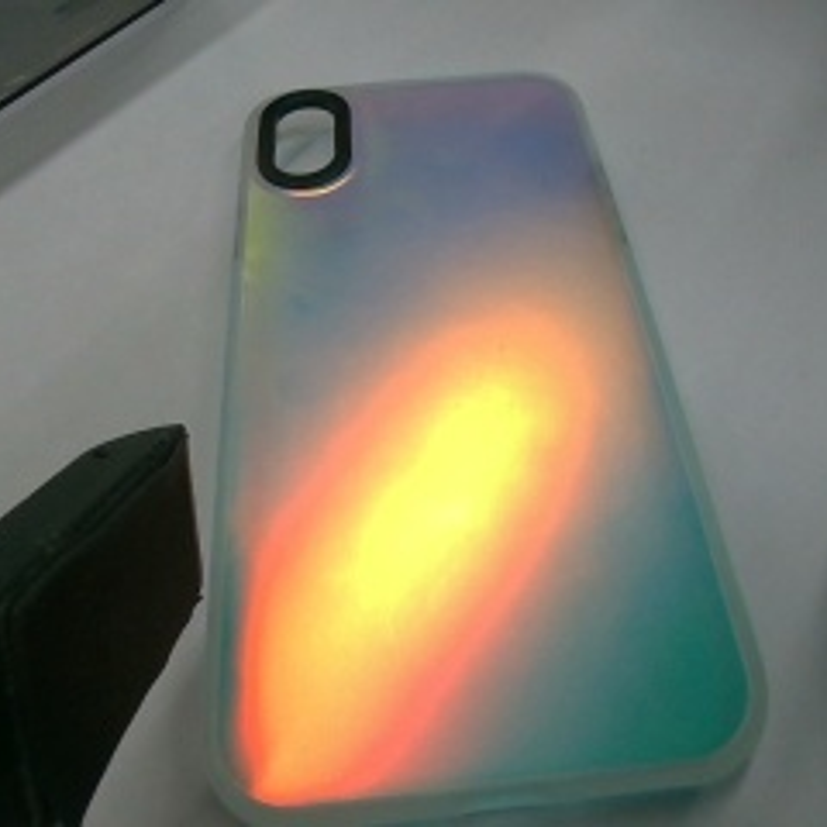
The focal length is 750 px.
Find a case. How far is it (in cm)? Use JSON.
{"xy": [480, 635], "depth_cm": 10.9}
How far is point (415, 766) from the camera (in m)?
0.100
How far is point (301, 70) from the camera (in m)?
0.184
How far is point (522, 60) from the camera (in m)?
0.187
